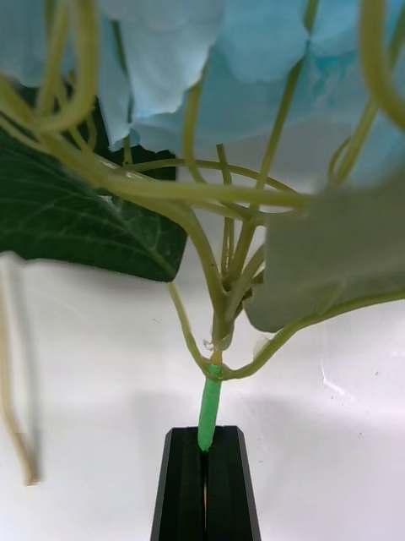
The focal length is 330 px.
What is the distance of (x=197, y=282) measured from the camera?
12.4 cm

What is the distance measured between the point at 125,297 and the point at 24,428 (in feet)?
0.309

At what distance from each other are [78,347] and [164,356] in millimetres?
38

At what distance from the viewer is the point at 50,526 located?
184 mm

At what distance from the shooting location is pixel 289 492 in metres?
0.150

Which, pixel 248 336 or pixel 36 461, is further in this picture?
pixel 36 461

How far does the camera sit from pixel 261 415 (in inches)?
5.46

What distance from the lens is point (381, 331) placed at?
0.119 metres

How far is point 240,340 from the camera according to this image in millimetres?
130

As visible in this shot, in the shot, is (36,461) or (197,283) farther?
(36,461)

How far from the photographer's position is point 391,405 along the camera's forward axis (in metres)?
0.128

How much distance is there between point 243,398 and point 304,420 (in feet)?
0.087

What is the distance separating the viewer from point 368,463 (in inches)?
5.45

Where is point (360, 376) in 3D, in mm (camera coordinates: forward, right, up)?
(126, 62, -40)

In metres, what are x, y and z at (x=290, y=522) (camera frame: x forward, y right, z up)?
(0.155, 0.044, -0.119)

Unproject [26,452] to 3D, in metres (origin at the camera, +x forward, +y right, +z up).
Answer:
(0.168, -0.088, -0.092)

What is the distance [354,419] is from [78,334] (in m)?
0.118

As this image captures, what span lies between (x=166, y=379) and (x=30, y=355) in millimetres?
63

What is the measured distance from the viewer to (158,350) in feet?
0.447
